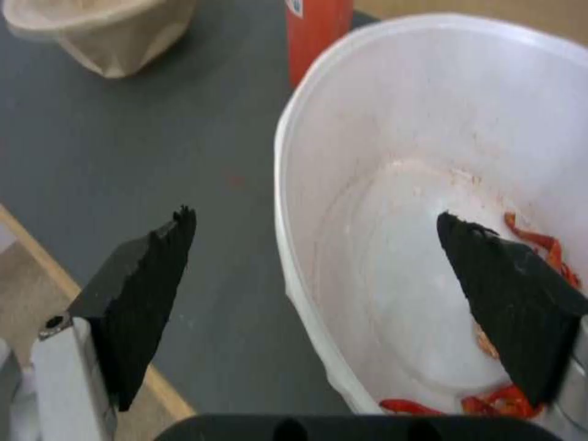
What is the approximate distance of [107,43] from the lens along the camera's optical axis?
27.9cm

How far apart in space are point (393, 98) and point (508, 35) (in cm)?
7.8

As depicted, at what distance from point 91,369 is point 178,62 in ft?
1.097

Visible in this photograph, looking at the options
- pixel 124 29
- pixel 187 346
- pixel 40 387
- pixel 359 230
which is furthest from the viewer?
pixel 124 29

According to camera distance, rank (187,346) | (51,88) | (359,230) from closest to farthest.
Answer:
(187,346), (359,230), (51,88)

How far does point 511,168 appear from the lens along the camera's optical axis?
0.761 feet

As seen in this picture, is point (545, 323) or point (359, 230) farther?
point (359, 230)

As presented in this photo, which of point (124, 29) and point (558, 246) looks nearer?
point (558, 246)

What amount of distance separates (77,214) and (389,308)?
0.838 feet

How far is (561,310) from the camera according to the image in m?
0.071

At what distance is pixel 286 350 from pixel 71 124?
27.8 cm

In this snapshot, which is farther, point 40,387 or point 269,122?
point 269,122

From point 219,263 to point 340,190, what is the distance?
10.6cm

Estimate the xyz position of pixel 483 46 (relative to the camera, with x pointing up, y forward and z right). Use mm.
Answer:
(92, 206, 131)

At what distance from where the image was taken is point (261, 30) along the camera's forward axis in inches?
14.85

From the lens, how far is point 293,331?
7.95 inches

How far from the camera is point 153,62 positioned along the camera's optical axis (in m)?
0.346

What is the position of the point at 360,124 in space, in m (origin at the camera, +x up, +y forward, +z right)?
(0.056, 0.230, 0.050)

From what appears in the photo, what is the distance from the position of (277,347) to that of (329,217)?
3.43 inches

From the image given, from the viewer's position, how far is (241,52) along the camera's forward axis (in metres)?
0.354

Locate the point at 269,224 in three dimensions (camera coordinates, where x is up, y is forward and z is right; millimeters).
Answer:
(-2, 241, -21)

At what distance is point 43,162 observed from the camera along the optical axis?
27.1 centimetres

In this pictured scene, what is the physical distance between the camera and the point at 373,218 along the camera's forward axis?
9.57 inches
